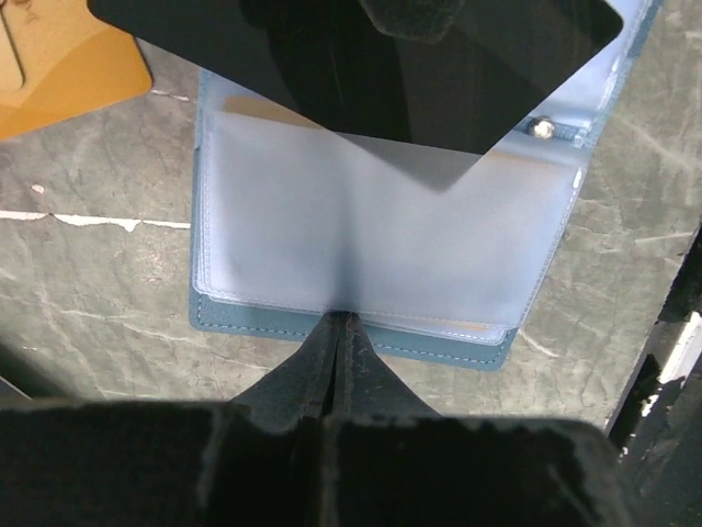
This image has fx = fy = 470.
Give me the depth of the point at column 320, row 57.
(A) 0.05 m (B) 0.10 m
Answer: B
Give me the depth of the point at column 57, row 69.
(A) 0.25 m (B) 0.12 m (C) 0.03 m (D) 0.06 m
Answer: B
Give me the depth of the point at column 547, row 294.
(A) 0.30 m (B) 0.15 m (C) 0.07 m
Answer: B
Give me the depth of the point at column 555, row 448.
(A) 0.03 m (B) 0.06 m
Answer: A
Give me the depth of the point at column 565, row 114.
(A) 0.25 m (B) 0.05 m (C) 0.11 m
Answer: C
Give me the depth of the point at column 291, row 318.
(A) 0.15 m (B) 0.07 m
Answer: A
